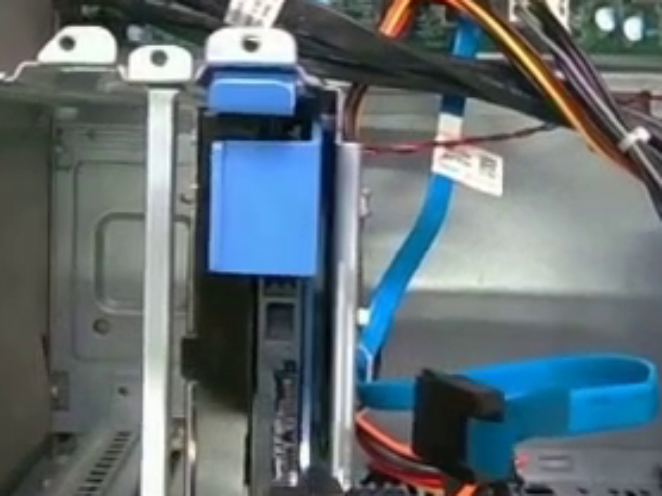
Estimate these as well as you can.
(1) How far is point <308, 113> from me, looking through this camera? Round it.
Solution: 19 cm.
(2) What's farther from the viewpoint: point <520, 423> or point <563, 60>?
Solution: Point <563, 60>.
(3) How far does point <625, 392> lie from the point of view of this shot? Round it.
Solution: 20 cm.
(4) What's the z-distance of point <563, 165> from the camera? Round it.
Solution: 35 cm.
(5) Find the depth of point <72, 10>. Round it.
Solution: 31 cm.
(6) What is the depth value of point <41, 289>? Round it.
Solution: 32 cm.
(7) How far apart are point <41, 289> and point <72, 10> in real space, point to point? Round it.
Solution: 10 cm.
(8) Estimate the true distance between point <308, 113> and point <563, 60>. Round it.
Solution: 11 cm.
